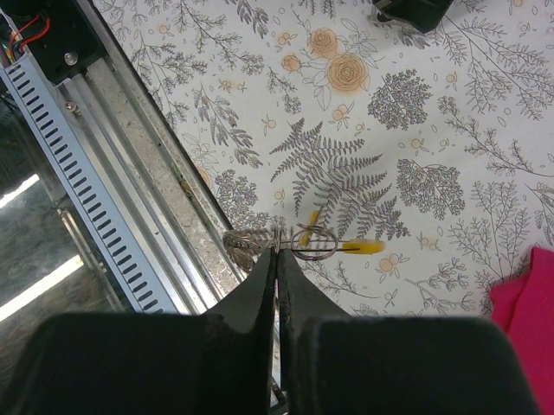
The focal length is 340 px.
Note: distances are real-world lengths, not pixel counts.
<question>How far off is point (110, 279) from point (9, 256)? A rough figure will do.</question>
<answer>12 cm.</answer>
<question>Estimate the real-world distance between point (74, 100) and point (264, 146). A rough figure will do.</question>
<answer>22 cm.</answer>
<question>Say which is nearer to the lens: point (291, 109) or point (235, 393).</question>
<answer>Point (235, 393).</answer>
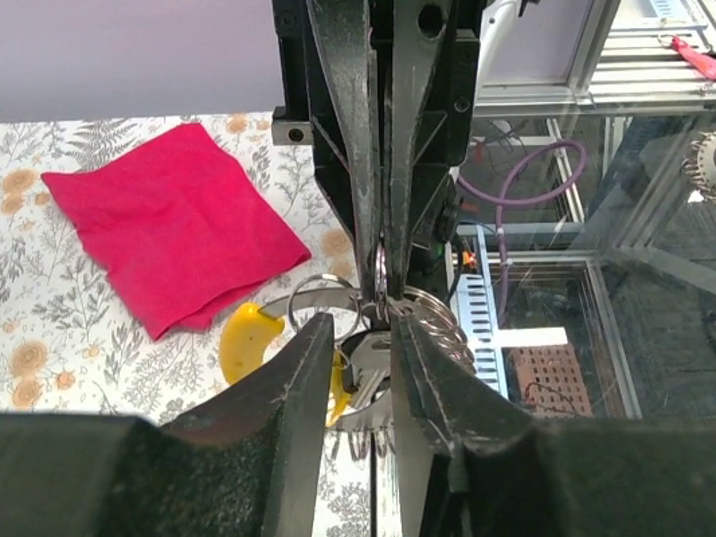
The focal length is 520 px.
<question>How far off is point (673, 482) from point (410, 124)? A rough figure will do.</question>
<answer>13 cm.</answer>
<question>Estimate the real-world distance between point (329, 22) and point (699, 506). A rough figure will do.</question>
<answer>15 cm.</answer>
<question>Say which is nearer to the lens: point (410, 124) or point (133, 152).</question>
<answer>Point (410, 124).</answer>
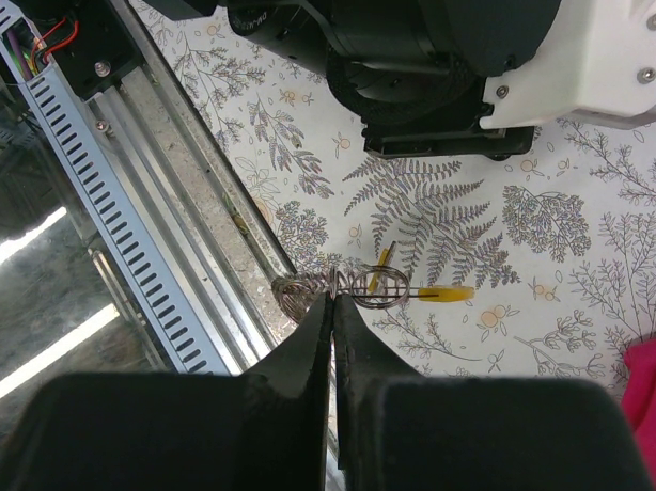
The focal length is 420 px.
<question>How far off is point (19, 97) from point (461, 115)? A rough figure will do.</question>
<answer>42 cm.</answer>
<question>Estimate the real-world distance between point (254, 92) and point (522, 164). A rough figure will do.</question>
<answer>23 cm.</answer>
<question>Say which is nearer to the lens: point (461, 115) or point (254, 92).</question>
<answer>Point (461, 115).</answer>
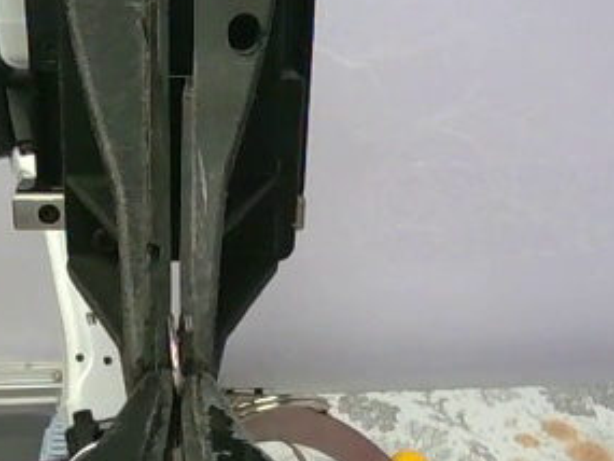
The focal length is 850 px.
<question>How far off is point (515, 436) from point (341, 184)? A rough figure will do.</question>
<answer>28 cm.</answer>
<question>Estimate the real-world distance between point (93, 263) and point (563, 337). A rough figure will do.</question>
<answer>81 cm.</answer>
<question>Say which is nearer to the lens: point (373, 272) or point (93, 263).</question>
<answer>Point (93, 263).</answer>
